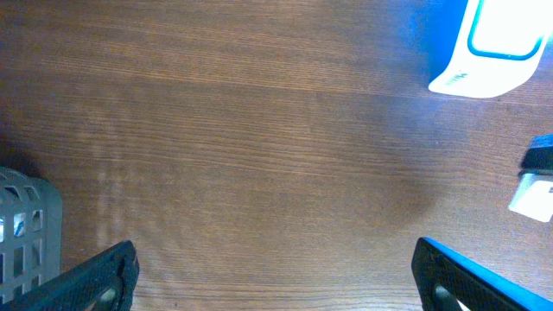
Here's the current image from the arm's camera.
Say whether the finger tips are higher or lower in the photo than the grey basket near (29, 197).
lower
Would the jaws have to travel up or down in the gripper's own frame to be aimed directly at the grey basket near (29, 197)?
down
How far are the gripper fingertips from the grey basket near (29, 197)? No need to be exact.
32cm
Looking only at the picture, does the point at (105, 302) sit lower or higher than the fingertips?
lower
